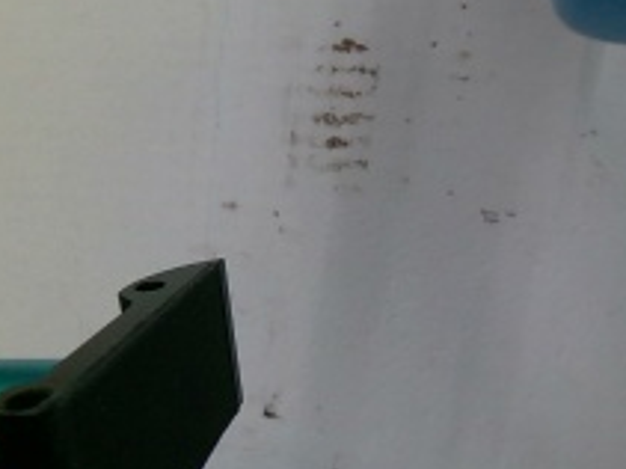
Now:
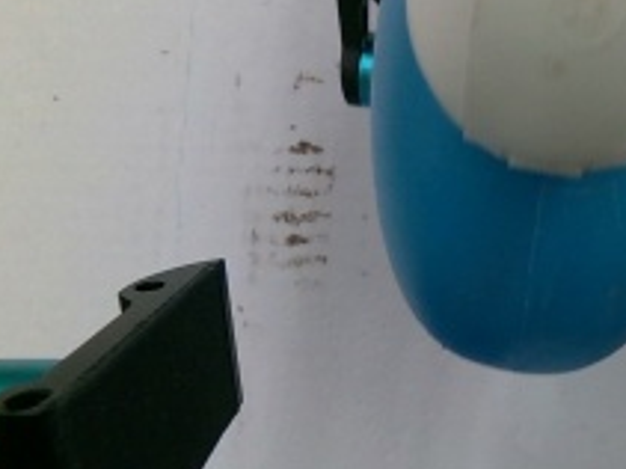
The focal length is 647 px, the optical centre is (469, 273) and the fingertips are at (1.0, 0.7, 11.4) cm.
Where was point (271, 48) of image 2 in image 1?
out of view
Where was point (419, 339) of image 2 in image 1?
[461, 252]
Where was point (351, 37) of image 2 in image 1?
out of view
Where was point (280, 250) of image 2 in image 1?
[319, 153]
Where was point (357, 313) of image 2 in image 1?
[397, 221]
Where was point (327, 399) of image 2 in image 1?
[362, 311]
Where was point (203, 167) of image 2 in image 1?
[243, 65]
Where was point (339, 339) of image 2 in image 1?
[377, 249]
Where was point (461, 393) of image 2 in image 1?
[503, 309]
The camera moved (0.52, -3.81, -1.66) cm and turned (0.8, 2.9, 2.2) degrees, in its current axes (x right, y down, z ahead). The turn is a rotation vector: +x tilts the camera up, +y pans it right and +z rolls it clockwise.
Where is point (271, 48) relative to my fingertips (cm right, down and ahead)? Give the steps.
Match in image 1: out of view, so can't triangulate
Depth ≈ 31.6 cm
Right of the camera = (x − centre x) × depth ÷ focal length = (271 − 469) × 31.6 ÷ 647 = -9.7 cm
Down from the camera = (y − centre y) × depth ÷ focal length = (48 − 273) × 31.6 ÷ 647 = -11.0 cm
Offset = (right, down, depth) − fingertips = (-9.7, -11.0, 31.6) − (1.0, 0.7, 11.4) = (-10.7, -11.7, 20.2) cm
If I closed now, would that point be between the fingertips? no
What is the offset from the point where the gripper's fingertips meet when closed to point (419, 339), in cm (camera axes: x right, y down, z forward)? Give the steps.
Match in image 1: (461, 252)
Lens distortion: small
Corrected for the turn = (461, 252) rotated by (-0.8, -2.9, -2.2) degrees = (428, 262)
Parallax in y = 262 − 339 = -77 px
Pixels from centre = 262 − 273 = -11 px
Depth = (focal length × move down − pixels from centre × move ahead) ÷ parallax = (647 × (-3.81) − (-11) × (-1.66)) ÷ (-77) = (-2465.07 − 18.26) ÷ (-77) = -2483.33 ÷ (-77) = 32.3 cm
Right of the camera = (x − centre x) × depth ÷ focal length = (419 − 469) × 32.3 ÷ 647 = -2.5 cm
Down from the camera = (y − centre y) × depth ÷ focal length = (339 − 273) × 32.3 ÷ 647 = 3.3 cm
Offset = (right, down, depth) − fingertips = (-2.5, 3.3, 32.3) − (1.0, 0.7, 11.4) = (-3.5, 2.6, 20.9) cm
If I closed now, would that point be between the fingertips? no
